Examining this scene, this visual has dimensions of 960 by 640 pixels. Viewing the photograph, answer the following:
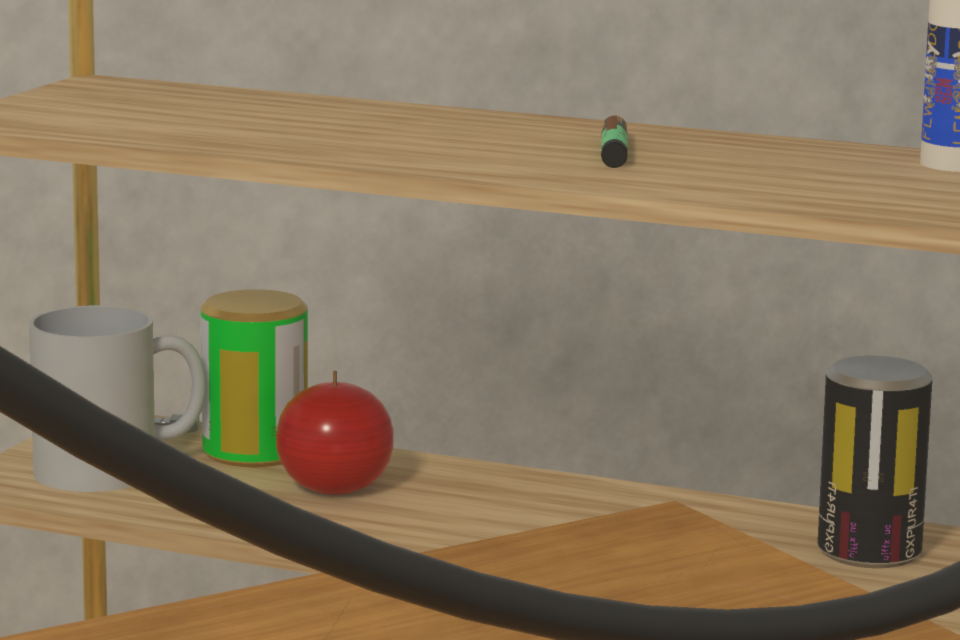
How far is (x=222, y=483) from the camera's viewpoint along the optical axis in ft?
1.720

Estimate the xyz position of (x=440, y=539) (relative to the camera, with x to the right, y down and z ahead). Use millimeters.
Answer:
(-25, 141, 1736)

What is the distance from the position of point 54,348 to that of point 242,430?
0.147 metres

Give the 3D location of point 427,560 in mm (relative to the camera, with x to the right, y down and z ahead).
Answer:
(-11, 50, 560)

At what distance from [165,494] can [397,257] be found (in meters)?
2.630

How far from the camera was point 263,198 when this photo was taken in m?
3.061

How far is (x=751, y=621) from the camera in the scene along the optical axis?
61.9 centimetres

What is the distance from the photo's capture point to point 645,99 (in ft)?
10.567

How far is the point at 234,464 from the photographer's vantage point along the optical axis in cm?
187.2

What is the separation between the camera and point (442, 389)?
10.532 feet

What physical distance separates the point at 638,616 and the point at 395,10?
250.9 cm

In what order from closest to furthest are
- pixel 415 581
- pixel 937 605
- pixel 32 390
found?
pixel 32 390 → pixel 415 581 → pixel 937 605

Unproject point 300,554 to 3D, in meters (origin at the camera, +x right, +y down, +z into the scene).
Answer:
(-0.036, 0.047, 0.539)

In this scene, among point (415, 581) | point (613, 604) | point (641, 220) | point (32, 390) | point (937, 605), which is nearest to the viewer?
point (32, 390)

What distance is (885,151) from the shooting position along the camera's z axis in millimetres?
1712

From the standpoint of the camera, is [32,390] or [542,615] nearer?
[32,390]

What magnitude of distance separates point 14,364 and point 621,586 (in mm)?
695

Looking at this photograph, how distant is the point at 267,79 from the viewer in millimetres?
3028

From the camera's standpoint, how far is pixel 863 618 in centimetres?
63.9

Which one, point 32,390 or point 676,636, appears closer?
point 32,390

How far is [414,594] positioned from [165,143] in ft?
3.847

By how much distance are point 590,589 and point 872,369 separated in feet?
1.875
